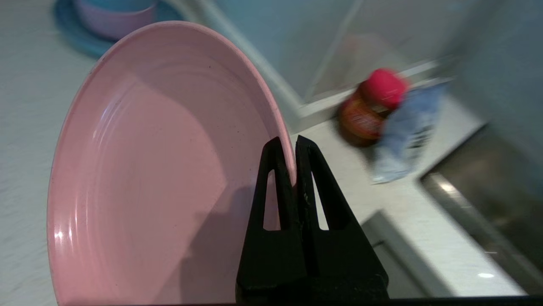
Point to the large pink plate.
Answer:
(157, 170)

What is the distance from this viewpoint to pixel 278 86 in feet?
1.486

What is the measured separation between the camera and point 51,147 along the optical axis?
0.332 m

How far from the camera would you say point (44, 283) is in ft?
0.859
